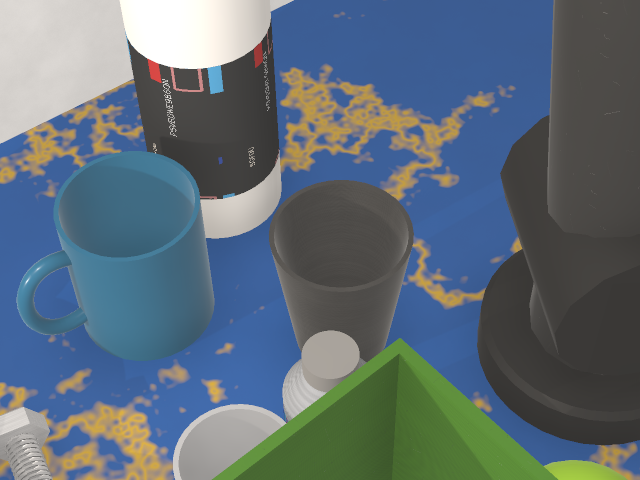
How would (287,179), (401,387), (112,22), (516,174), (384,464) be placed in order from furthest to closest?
(112,22) > (287,179) > (516,174) > (384,464) > (401,387)

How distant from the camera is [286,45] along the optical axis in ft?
3.10

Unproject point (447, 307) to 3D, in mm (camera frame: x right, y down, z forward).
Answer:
(82, 44, 784)

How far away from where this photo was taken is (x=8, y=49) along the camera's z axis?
3.215 ft

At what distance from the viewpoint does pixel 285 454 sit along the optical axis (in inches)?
21.25

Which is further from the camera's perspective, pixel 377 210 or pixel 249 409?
pixel 377 210

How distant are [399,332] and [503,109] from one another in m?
0.22

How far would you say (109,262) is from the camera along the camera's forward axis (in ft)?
2.25

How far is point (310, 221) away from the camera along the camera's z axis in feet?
2.40

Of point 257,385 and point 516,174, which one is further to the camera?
point 257,385

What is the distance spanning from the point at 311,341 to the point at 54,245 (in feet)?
0.86

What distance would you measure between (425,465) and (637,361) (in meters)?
0.14

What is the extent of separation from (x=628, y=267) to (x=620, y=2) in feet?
0.51

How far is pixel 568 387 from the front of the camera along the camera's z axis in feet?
2.31

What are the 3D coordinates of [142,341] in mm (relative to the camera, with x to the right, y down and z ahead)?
(-109, 62, 745)

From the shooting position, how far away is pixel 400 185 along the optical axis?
0.85 m

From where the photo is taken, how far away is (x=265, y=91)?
2.460 ft
